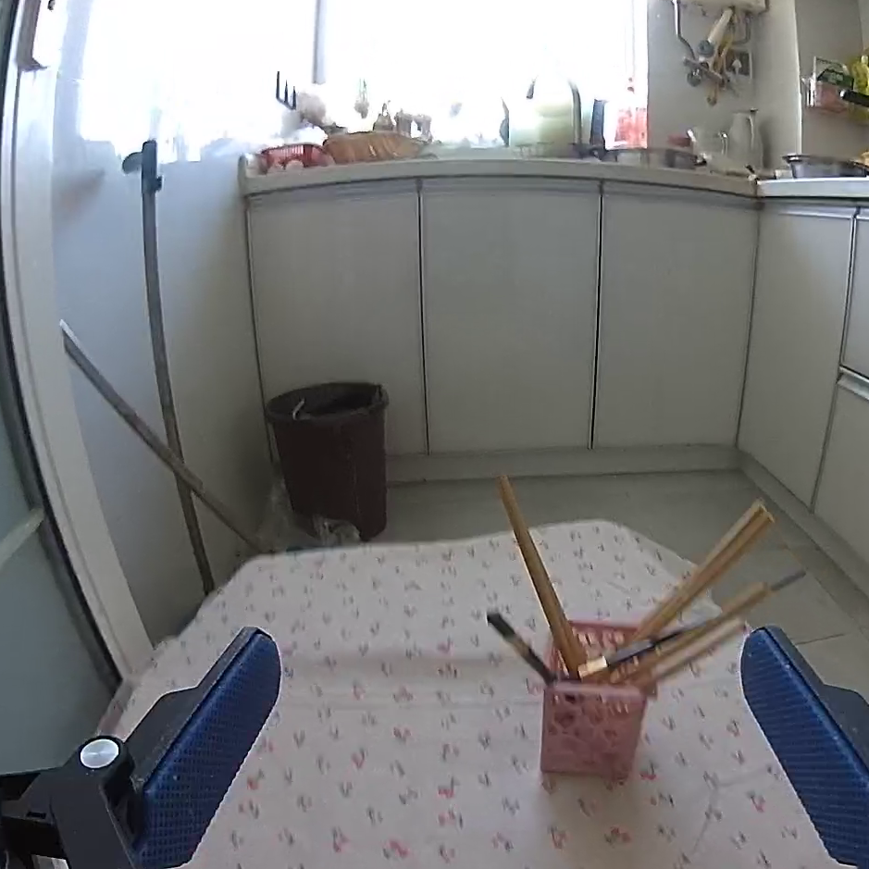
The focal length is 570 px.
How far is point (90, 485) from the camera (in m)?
0.438
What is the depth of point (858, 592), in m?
0.983
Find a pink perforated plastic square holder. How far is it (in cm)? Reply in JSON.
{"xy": [593, 724], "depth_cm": 35.6}
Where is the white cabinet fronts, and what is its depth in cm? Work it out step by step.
Pixel: (510, 316)
Edges: (425, 319), (596, 318)
Size in pixels = √((596 - 425)² + (319 - 318)²) = 171 px
True size ≈ 39.0 cm
Depth = focal length · true size / size in pixels = 570 · 39.0 / 171 = 130.0 cm
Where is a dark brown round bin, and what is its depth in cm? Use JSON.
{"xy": [331, 455], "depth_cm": 105.3}
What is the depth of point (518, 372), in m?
1.317
